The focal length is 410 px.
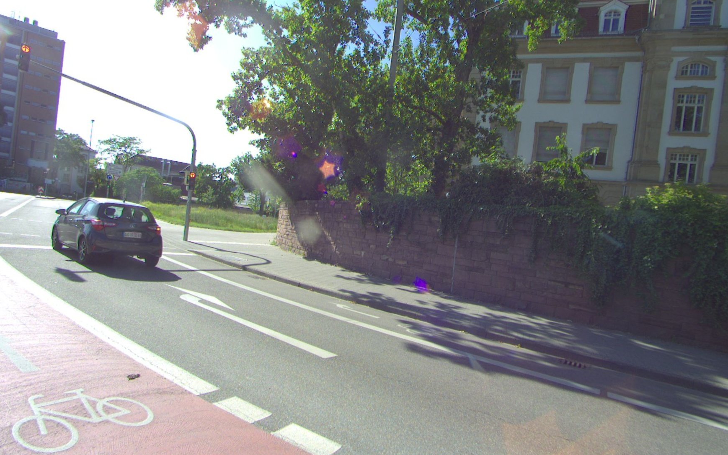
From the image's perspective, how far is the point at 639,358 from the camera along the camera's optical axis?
7038 millimetres

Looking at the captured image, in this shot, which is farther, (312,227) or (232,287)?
(312,227)

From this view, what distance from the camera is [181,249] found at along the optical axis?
16.2m

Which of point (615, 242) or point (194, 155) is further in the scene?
point (194, 155)

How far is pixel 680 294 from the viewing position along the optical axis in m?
8.46

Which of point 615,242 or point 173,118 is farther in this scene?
point 173,118

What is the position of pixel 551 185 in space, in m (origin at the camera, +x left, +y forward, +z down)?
(-4.82, 10.76, -1.03)

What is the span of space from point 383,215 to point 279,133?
6.80 metres

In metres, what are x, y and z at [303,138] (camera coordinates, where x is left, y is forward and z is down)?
(2.70, 18.24, -3.78)

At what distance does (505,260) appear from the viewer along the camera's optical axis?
1062cm

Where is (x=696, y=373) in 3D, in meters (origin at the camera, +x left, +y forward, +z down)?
(-5.17, 6.49, 2.19)

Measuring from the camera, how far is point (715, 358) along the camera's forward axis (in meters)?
7.51

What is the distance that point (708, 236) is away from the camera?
816cm

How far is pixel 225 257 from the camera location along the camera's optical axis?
572 inches

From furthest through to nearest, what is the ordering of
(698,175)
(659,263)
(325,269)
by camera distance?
(698,175), (325,269), (659,263)

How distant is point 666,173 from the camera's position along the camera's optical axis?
26.5 metres

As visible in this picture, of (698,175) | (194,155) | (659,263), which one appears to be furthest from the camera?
(698,175)

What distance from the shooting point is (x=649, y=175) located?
2656 cm

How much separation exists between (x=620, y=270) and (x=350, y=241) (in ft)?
27.5

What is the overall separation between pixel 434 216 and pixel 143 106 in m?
13.1

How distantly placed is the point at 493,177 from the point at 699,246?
15.3 feet

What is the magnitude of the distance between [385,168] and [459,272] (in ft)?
18.9

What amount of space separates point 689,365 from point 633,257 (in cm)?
253
